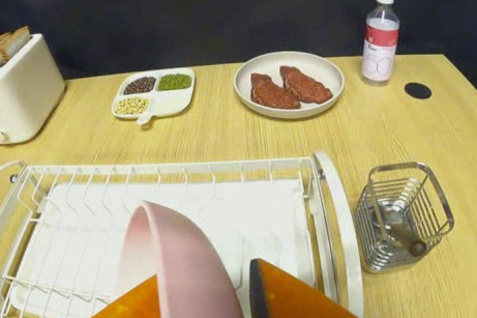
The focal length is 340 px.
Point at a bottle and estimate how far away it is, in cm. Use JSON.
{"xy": [380, 22], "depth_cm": 49.3}
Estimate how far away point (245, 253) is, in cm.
34.3
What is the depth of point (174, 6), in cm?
68.2
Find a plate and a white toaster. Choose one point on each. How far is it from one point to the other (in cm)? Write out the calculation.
Plate: pixel (265, 63), depth ≈ 63.9 cm
White toaster: pixel (12, 94), depth ≈ 49.5 cm
Difference in the image plane ≈ 44.3 cm
Depth difference = 63.9 - 49.5 = 14.4 cm
Straight-line distance = √(difference in the image plane² + depth difference²) = √(44.3² + 14.4²) = 46.6 cm
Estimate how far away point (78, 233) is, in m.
0.38
